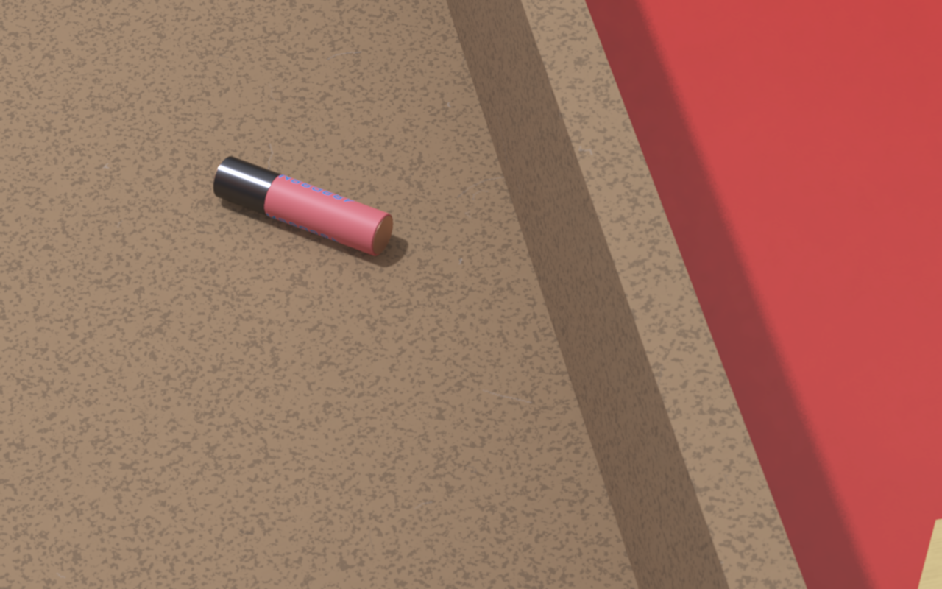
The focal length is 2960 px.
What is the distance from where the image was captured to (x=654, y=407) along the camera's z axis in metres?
0.578

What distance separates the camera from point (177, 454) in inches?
25.85

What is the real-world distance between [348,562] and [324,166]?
0.406 ft

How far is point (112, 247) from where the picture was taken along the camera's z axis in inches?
27.65

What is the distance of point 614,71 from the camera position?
74.7cm

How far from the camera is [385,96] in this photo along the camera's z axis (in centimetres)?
73.8

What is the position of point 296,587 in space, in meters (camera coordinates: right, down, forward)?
(-0.037, 0.062, 0.630)

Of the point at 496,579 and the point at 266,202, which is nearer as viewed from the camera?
the point at 496,579

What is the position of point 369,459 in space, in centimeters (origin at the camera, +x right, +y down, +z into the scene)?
(-2.3, 3.6, 65.5)

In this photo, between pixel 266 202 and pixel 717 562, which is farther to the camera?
pixel 266 202

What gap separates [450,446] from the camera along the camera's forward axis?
25.87 inches

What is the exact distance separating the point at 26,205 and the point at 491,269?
114 mm

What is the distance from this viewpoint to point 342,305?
68.8cm

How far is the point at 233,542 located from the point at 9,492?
0.171ft

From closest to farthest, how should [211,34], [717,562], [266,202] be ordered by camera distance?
[717,562]
[266,202]
[211,34]

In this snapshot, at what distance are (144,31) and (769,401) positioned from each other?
0.197 m

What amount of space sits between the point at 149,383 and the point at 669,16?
0.178m

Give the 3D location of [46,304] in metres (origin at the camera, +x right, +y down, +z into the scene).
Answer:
(-0.099, 0.002, 0.689)

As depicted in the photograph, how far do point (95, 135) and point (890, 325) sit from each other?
200 mm

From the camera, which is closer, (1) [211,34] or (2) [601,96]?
(2) [601,96]

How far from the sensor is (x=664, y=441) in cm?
57.4

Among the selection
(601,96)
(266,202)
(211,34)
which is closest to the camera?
(601,96)

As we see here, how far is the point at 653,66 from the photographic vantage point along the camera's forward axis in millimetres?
748
